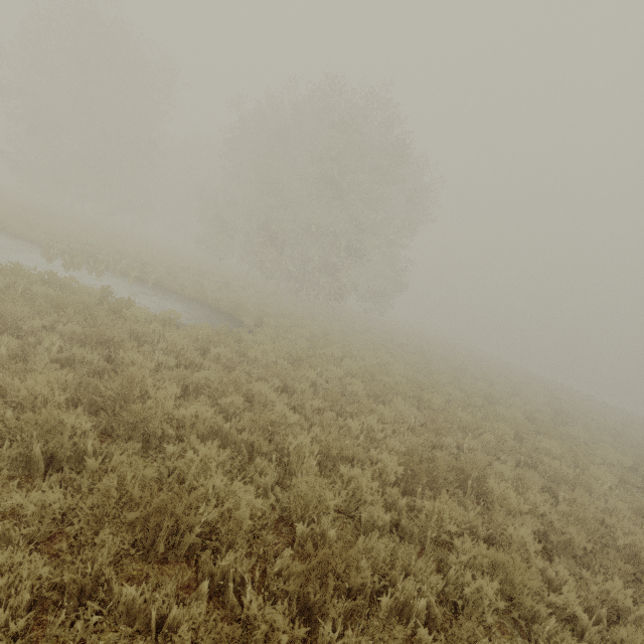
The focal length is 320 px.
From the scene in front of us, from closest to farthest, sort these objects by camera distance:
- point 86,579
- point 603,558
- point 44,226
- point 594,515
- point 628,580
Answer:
point 86,579 → point 628,580 → point 603,558 → point 594,515 → point 44,226

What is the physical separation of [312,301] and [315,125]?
13657 millimetres

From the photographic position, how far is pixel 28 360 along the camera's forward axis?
16.3 ft

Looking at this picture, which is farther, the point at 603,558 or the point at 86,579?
the point at 603,558

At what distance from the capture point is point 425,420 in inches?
339

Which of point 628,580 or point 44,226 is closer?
point 628,580

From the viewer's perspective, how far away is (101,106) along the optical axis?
29359 millimetres

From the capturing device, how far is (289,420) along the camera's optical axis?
5629mm

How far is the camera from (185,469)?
12.5 ft

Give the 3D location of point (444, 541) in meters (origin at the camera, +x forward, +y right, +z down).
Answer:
(4.44, 1.69, 3.03)

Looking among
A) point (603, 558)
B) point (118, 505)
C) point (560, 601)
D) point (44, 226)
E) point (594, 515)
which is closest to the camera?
point (118, 505)

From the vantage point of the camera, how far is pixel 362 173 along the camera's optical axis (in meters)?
22.6

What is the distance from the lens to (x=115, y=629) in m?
2.44

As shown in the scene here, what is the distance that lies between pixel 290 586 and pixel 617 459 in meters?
13.5

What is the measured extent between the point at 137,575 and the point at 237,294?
16.0 meters

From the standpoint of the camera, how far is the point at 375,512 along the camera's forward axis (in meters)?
4.24

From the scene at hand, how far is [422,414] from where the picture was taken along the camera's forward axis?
31.0ft

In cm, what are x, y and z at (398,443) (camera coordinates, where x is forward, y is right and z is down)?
(637, 152, 240)

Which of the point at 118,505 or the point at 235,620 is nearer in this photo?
the point at 235,620

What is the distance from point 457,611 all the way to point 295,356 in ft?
23.3
